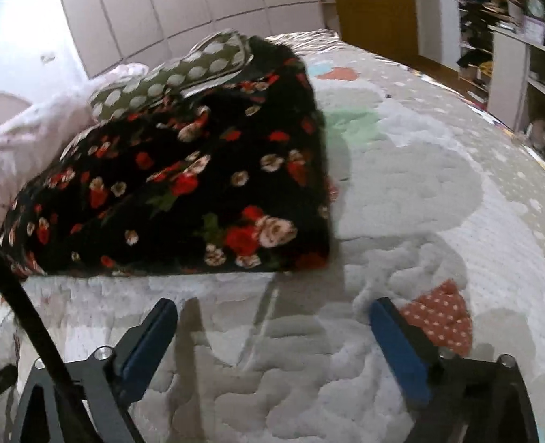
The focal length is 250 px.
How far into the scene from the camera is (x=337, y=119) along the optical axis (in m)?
0.225

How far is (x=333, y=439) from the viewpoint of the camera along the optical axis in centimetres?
6.7

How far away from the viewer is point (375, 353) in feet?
0.288

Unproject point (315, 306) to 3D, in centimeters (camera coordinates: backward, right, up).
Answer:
(-11.0, 2.0, -3.9)

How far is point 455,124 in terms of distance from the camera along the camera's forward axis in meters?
0.187

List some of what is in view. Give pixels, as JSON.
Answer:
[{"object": "shelf stuff", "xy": [537, 23]}]

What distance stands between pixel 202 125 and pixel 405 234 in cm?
15.0

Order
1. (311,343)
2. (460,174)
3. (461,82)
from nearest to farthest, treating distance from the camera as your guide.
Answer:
(311,343) → (460,174) → (461,82)

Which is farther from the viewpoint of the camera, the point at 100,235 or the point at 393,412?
the point at 100,235

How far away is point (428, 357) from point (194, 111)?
213mm

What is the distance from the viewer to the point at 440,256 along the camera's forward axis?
0.355 feet

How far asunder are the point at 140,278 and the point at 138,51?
2309mm

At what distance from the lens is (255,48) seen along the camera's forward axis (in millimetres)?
228

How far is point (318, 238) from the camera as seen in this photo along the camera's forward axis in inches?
4.44

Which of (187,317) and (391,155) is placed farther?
(391,155)

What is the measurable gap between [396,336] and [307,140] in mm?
116

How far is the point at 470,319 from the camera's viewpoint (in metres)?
0.081

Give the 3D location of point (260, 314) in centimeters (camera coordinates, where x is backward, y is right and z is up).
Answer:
(-11.3, -0.6, -4.4)
